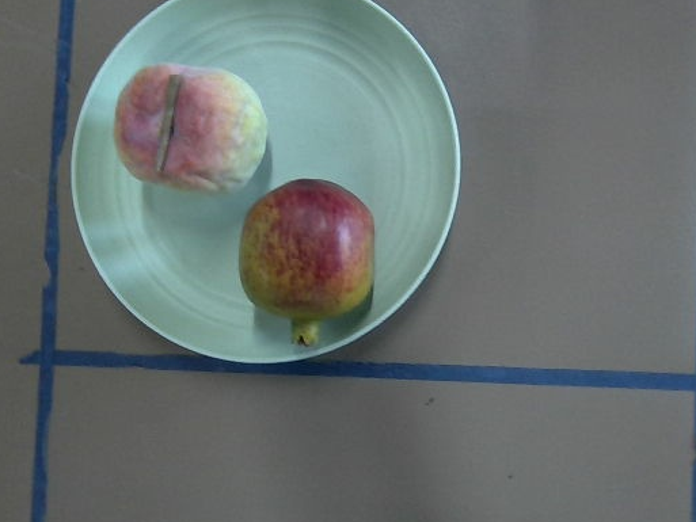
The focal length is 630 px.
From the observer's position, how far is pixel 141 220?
39.3 centimetres

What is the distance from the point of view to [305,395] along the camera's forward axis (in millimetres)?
387

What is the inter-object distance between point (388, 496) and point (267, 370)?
10.5cm

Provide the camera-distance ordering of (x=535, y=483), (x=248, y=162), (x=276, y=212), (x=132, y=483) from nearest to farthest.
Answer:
(x=276, y=212) < (x=248, y=162) < (x=535, y=483) < (x=132, y=483)

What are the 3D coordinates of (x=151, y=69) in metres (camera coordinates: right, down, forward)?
(-0.102, -0.100, 0.330)

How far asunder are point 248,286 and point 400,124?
0.439 feet

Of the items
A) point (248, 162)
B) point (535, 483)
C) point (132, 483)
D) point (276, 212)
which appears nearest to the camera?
point (276, 212)

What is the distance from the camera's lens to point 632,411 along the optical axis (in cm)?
36.3

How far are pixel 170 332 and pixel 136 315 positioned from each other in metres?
0.02

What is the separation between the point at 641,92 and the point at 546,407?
195mm

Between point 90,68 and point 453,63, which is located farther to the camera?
point 90,68

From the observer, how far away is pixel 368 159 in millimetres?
377

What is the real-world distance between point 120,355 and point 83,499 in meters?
0.09

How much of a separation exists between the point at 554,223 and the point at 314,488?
0.22 m

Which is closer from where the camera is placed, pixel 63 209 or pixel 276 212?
pixel 276 212

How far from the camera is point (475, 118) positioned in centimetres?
37.5

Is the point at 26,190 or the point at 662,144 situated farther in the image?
the point at 26,190

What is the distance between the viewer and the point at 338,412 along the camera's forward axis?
385 millimetres

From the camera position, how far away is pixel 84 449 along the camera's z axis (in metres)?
0.41

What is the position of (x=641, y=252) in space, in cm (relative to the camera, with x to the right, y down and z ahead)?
(17.3, -0.5, 36.3)

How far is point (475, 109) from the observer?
0.38 m

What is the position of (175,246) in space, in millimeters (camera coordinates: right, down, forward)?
(-106, -9, 391)

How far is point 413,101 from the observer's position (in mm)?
365
